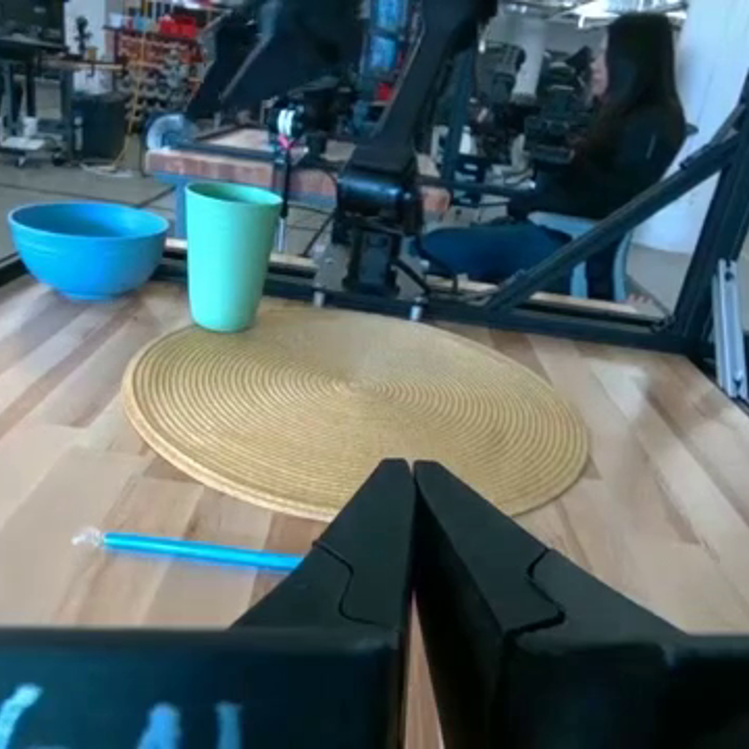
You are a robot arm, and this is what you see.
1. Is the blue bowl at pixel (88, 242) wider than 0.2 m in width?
No.
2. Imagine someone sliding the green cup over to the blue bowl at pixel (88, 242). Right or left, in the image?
Left.
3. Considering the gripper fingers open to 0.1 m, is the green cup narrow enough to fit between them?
Yes.
